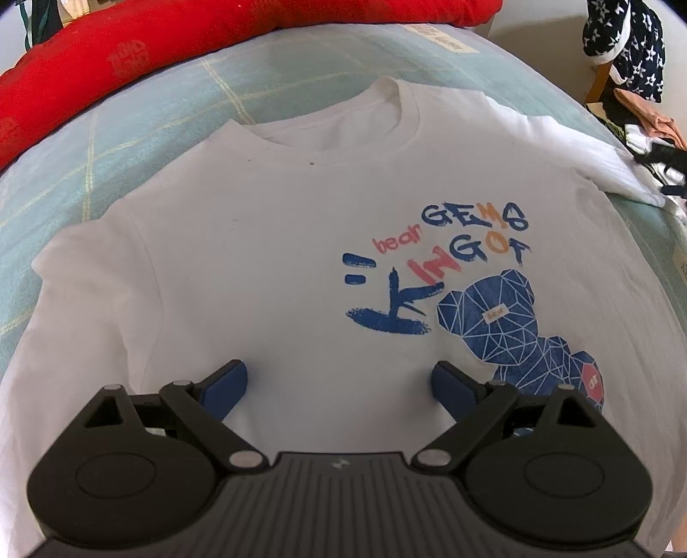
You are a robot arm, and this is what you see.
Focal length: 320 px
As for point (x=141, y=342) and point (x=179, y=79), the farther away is point (x=179, y=79).
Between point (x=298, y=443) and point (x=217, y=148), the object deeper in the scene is point (x=217, y=148).
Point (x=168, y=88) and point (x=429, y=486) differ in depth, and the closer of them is point (x=429, y=486).
